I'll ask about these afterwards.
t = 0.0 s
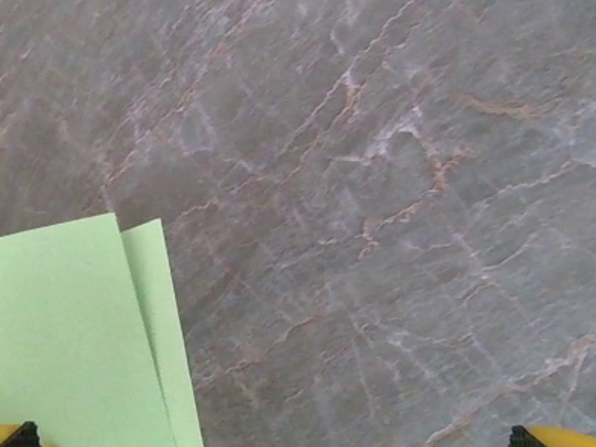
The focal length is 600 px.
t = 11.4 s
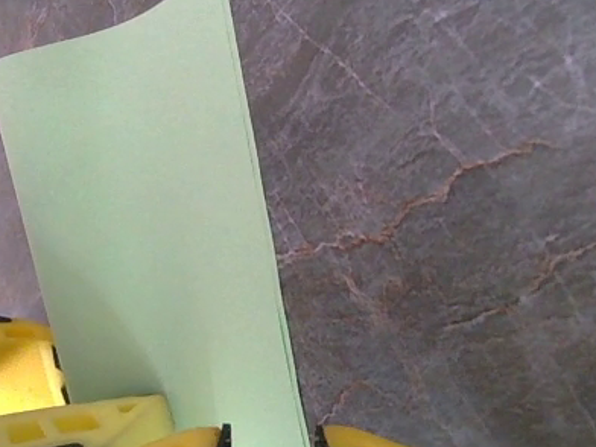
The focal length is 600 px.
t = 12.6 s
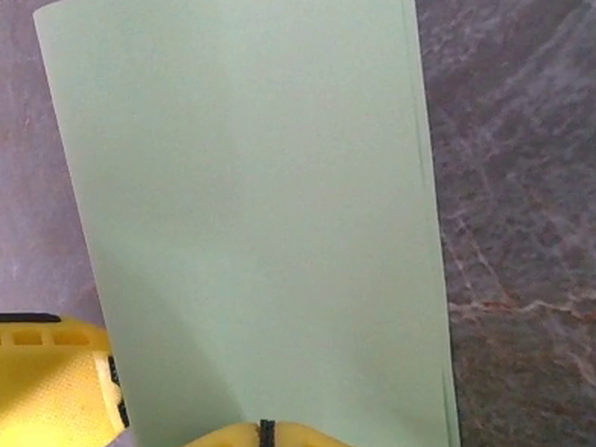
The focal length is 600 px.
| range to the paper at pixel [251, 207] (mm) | 116 |
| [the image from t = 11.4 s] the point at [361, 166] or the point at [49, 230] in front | point at [361, 166] |
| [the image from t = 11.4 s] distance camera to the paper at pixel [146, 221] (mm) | 154 |
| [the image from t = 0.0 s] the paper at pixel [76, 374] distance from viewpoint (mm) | 231 |
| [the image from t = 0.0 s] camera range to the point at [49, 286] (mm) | 238 |
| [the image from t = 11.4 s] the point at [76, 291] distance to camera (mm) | 174 |
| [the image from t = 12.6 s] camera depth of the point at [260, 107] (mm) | 110 |
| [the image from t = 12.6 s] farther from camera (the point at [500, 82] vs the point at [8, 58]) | point at [8, 58] |
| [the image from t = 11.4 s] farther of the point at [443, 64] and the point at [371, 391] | point at [371, 391] |
